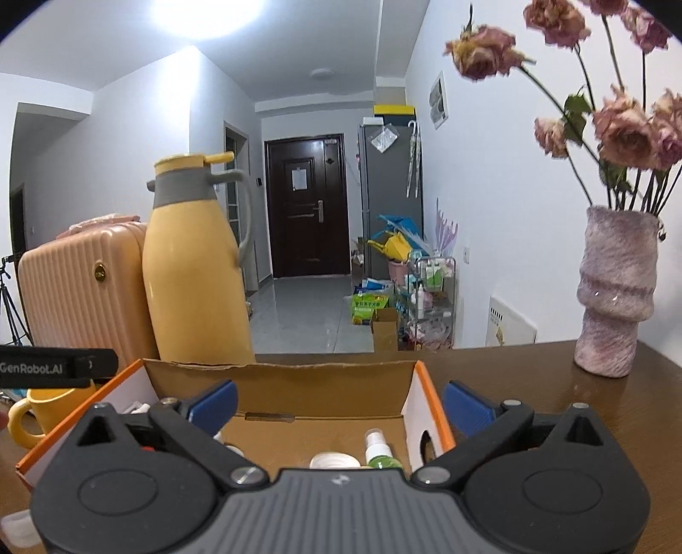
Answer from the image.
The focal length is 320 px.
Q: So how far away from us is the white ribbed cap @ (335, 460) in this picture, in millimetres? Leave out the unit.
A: 236
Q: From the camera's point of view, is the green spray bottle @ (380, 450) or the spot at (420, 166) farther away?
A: spot at (420, 166)
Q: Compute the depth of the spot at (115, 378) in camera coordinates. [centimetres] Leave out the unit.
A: 27.6
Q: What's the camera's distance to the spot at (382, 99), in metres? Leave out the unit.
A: 3.040
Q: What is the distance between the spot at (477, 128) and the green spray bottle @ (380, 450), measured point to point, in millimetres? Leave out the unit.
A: 1539
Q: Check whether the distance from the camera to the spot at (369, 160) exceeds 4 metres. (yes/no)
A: No.
